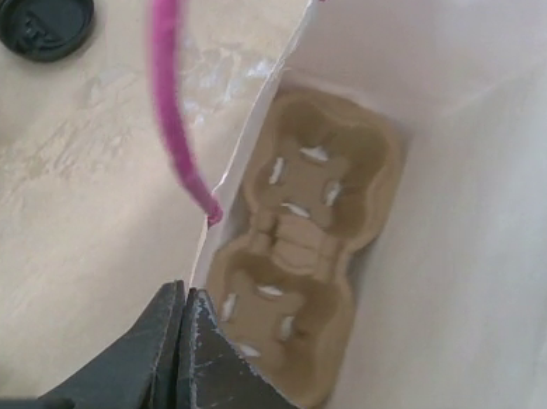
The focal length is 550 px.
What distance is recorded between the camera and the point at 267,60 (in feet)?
1.567

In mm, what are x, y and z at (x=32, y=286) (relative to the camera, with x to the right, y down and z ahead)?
(-190, 65, 413)

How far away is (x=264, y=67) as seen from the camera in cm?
47.6

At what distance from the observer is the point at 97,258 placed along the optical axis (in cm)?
42.2

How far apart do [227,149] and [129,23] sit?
0.507ft

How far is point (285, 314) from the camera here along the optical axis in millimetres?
370

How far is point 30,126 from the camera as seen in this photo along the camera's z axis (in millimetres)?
453

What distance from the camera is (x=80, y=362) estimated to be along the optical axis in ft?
1.307

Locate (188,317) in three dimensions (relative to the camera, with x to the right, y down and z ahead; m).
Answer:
(-0.018, 0.024, 0.115)

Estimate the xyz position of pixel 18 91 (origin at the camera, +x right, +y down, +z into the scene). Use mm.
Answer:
(-225, -100, 463)

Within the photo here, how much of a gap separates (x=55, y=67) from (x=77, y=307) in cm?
21.6

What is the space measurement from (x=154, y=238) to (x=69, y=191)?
8.4 cm

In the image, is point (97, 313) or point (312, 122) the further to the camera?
point (97, 313)

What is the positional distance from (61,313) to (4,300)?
0.047m

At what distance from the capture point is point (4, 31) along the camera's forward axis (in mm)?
468

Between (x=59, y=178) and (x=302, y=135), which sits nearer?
(x=302, y=135)

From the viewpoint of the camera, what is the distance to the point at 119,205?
0.435 metres

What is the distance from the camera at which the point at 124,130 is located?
0.455 m

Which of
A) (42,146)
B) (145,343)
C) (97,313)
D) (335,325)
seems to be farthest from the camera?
(42,146)

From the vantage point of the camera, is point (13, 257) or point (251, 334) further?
point (13, 257)

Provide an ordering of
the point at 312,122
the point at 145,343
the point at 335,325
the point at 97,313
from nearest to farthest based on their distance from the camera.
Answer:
the point at 145,343, the point at 335,325, the point at 312,122, the point at 97,313

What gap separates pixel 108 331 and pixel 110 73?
0.223 m

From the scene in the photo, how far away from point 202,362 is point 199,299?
0.038 m
